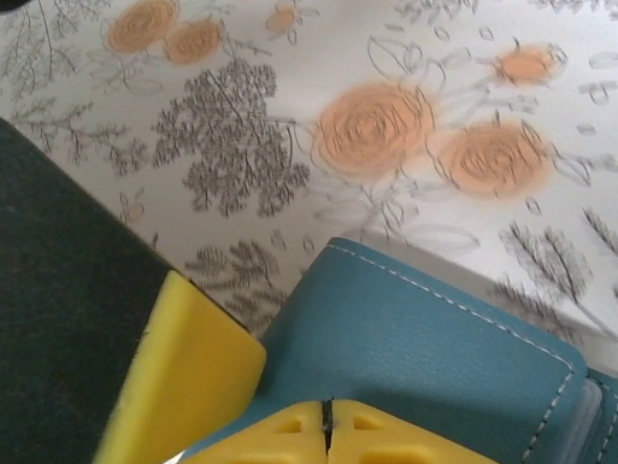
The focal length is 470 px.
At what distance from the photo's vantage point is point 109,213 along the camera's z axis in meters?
0.068

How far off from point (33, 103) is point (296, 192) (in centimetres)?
16.2

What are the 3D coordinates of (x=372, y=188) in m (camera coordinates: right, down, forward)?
(0.020, -0.014, 0.149)

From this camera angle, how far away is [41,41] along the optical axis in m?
0.263

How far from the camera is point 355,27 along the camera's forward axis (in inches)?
7.40

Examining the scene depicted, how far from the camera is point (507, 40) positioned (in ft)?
0.527

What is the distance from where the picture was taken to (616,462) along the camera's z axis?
8.7 centimetres

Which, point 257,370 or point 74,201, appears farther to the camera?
point 257,370

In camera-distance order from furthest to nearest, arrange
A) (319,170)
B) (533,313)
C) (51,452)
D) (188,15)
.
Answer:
(188,15), (319,170), (533,313), (51,452)

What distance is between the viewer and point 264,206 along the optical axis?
6.27 inches

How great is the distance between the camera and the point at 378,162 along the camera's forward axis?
15.3 cm

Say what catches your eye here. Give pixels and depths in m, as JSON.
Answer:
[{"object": "card holder", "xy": [415, 344], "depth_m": 0.099}]

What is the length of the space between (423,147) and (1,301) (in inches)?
4.83

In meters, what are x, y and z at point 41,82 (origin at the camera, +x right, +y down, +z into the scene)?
(-0.136, -0.076, 0.243)

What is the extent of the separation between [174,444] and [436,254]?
8.5cm

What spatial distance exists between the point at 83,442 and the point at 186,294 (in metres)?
0.025

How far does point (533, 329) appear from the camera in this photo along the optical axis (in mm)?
93

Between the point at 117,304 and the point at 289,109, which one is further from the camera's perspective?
the point at 289,109
